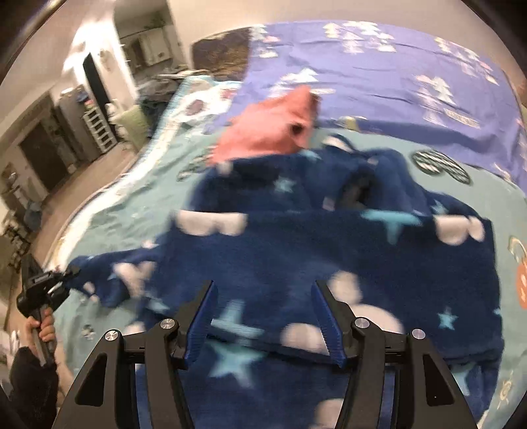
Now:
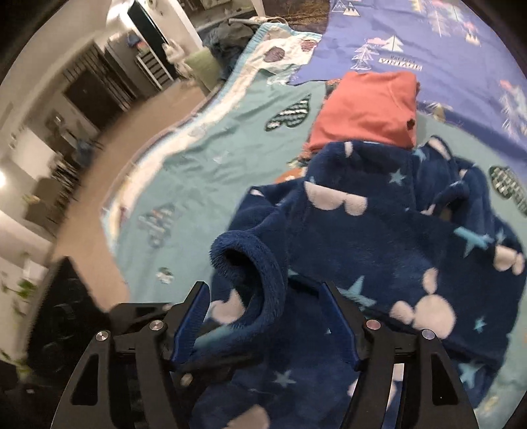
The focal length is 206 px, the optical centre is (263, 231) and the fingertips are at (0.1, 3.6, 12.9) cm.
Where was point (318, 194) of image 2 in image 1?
[187, 220]
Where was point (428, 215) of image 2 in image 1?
[324, 212]
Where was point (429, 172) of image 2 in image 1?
[323, 168]
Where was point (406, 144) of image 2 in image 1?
[291, 149]
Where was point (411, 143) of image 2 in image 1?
[298, 146]
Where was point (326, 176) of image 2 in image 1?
[200, 201]
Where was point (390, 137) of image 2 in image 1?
[275, 148]
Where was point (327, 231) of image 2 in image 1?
[198, 257]
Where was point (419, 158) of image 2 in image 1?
[308, 158]
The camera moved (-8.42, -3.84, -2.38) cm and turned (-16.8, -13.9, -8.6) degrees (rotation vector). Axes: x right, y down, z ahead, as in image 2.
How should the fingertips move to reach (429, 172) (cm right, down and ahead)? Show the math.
In image 1: (323, 168)
Lens distortion: too large to triangulate
Depth by eye ~ 19.4 cm
Right of the camera ~ 21.7 cm
Down from the camera ~ -7.6 cm
From the fingertips = (right, down, depth) - fingertips = (21.7, -7.6, 19.4) - (0.1, 3.6, 12.9) = (21.6, -11.2, 6.5) cm
If I closed now, would that point be between the fingertips? no
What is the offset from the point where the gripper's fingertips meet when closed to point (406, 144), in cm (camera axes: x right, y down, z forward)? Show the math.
In image 1: (291, 149)
Lens distortion: too large to triangulate
Depth by eye ~ 20.9 cm
Right of the camera ~ 19.4 cm
Down from the camera ~ -11.7 cm
From the fingertips = (right, down, depth) - fingertips = (19.4, -11.7, 20.9) - (0.1, 3.6, 12.9) = (19.3, -15.3, 8.0) cm
If I closed now, would that point be between the fingertips? no
